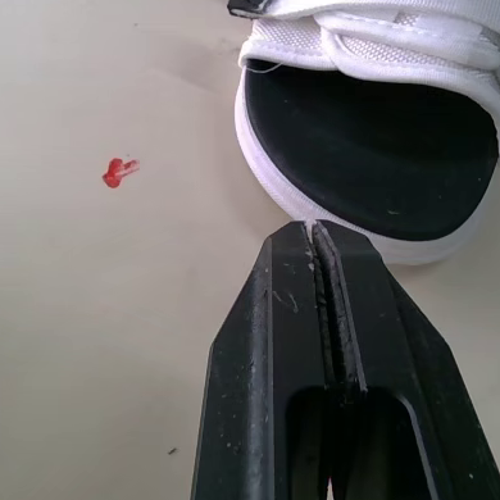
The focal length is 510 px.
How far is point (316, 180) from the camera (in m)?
0.161
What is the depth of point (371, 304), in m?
0.068
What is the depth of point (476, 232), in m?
0.162
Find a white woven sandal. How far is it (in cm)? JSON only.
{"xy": [383, 51], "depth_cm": 15.3}
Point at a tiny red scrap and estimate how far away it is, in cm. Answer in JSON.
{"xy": [118, 169], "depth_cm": 18.7}
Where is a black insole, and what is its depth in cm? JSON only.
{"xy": [395, 157], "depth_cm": 16.5}
